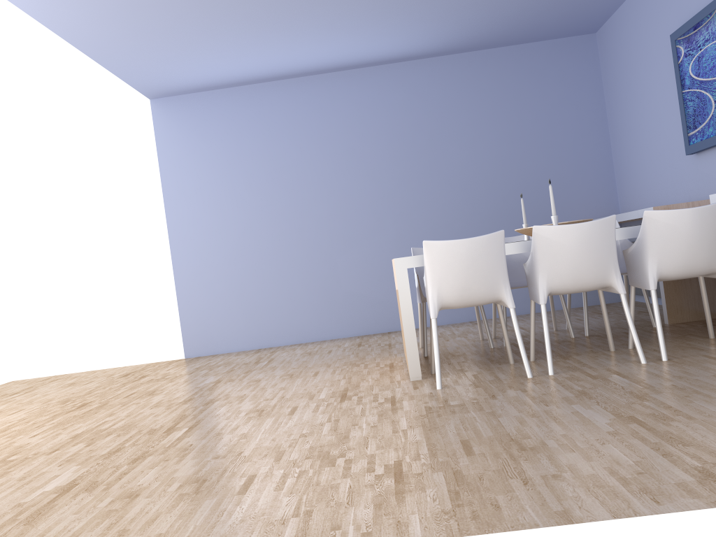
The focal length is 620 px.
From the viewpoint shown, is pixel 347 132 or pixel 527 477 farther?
pixel 347 132

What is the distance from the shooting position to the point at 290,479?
7.04 ft

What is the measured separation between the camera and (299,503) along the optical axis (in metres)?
1.91

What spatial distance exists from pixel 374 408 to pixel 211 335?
3710 millimetres

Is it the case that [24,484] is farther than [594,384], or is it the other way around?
[594,384]

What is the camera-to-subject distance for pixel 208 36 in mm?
4989

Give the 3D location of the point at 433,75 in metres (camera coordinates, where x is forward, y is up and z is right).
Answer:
(6.27, 1.95, 0.77)

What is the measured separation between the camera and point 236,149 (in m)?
6.36

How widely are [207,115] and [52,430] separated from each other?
148 inches

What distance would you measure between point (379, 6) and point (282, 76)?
5.45 feet

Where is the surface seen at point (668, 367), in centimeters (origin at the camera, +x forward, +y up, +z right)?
(307, -49, 153)

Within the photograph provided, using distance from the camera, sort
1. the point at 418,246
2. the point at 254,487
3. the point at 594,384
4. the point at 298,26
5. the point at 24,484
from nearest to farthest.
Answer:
the point at 254,487, the point at 24,484, the point at 594,384, the point at 298,26, the point at 418,246

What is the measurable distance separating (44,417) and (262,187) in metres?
3.11

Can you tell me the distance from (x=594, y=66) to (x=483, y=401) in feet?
15.1

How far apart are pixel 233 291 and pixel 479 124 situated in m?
3.02

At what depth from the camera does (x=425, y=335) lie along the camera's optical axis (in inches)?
175

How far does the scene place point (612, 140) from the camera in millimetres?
6132

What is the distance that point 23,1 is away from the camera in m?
4.03

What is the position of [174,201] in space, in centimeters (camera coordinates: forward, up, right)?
(639, 70, -189)

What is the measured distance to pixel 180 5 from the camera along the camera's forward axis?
439cm

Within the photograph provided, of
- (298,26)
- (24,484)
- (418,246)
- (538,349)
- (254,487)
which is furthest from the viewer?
(418,246)

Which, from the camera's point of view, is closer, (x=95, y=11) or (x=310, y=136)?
(x=95, y=11)

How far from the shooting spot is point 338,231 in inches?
249
